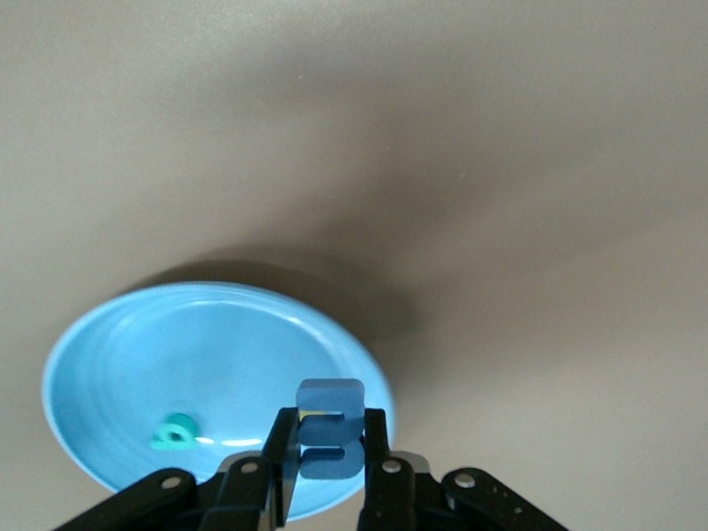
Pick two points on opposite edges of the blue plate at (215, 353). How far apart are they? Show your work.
Physical size ≈ 18.0 cm
Edges: (46, 413), (359, 343)
Size in pixels = √((359 - 46)² + (413 - 343)²) = 321 px
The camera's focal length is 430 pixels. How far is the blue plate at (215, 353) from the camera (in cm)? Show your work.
Distance from the camera = focal length · physical size / size in pixels = 430 · 18.0 / 321 = 24.1 cm
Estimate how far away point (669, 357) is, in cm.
27.3
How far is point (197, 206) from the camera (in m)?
0.21
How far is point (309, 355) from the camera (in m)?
0.25
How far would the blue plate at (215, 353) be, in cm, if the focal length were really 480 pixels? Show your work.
Distance from the camera = focal length · physical size / size in pixels = 480 · 18.0 / 321 = 26.9 cm
